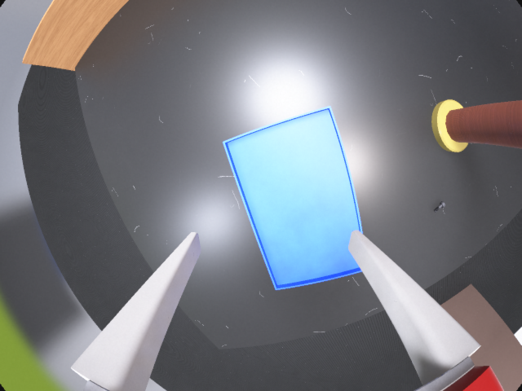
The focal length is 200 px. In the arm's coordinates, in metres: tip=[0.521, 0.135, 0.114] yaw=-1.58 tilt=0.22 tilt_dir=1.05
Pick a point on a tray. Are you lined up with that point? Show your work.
Tray: at (298, 197)
Going straight down, the gripper lands at: (290, 190)
Gap right in the image ~ 0.013 m
Gap up in the image ~ -0.011 m
Image right, in the arm's axes = (cos(yaw), sin(yaw)) = (cos(-1.58), sin(-1.58)) = (-0.009, -1.000)
Image up, in the arm's axes = (-sin(yaw), cos(yaw)) = (1.000, -0.009)
Move = gap right * image right + gap up * image up = 0.013 * (-0.009, -1.000) + (-0.011) * (1.000, -0.009) = (-0.011, -0.013) m
Goal = tip + move = (0.521, 0.135) + (-0.011, -0.013) = (0.510, 0.122) m
Length of the move = sqrt((-0.011)**2 + (-0.013)**2) = 0.017 m
Lined up (within 0.02 m)? 0.017 < 0.02, so yes
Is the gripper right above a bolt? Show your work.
Bolt: at (440, 206)
Going straight down, the gripper lands at: (290, 190)
Gap right in the image ~ 0.274 m
Gap up in the image ~ -0.016 m
Image right, in the arm's axes = (cos(yaw), sin(yaw)) = (cos(-1.58), sin(-1.58)) = (-0.009, -1.000)
Image up, in the arm's axes = (-sin(yaw), cos(yaw)) = (1.000, -0.009)
Move = gap right * image right + gap up * image up = 0.274 * (-0.009, -1.000) + (-0.016) * (1.000, -0.009) = (-0.018, -0.274) m
Goal = tip + move = (0.521, 0.135) + (-0.018, -0.274) = (0.503, -0.139) m
Length of the move = sqrt((-0.018)**2 + (-0.274)**2) = 0.275 m
Lined up (within 0.02 m)? 0.275 >= 0.02, so no
